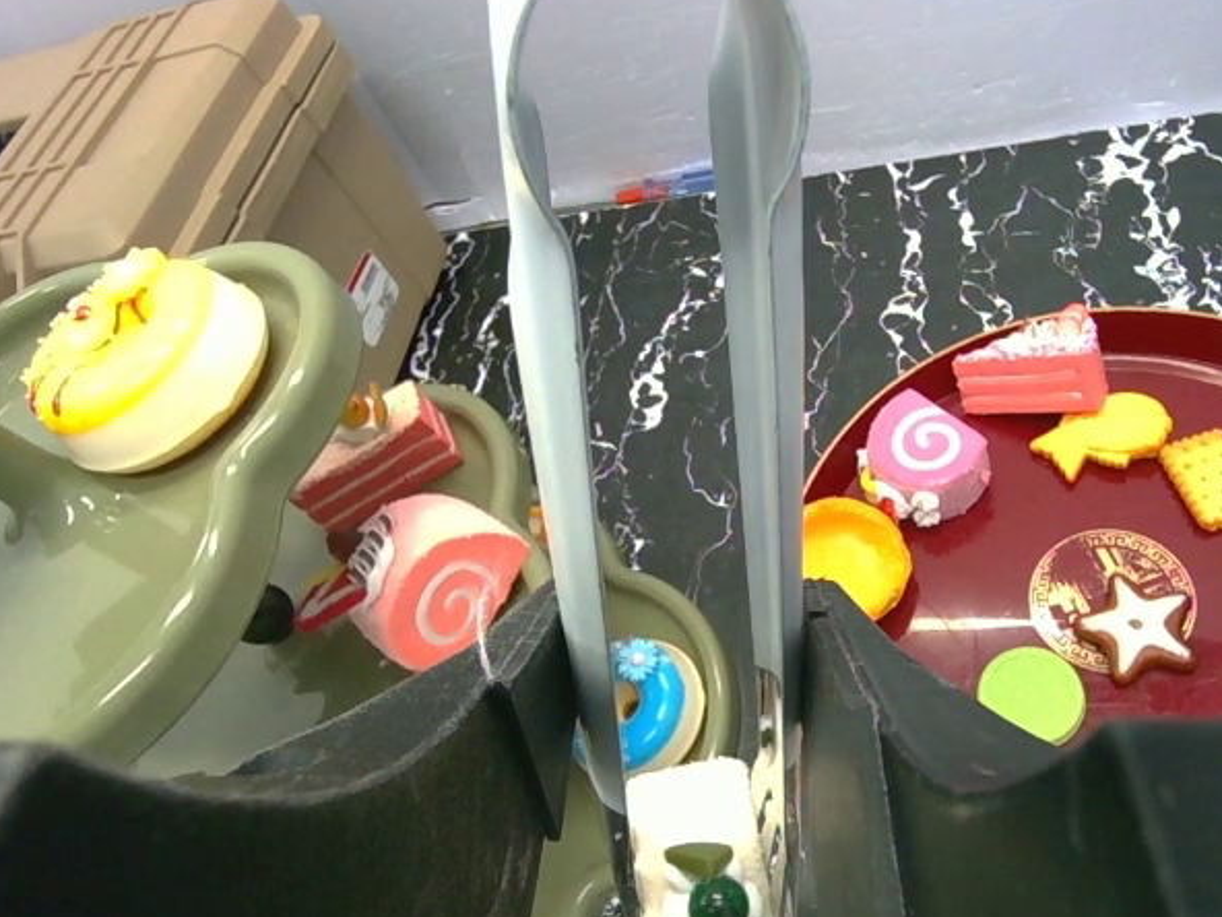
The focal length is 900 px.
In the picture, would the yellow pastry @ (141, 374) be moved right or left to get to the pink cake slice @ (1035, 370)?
right
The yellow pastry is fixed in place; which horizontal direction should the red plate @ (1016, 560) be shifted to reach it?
left
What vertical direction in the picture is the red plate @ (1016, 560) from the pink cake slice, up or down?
down
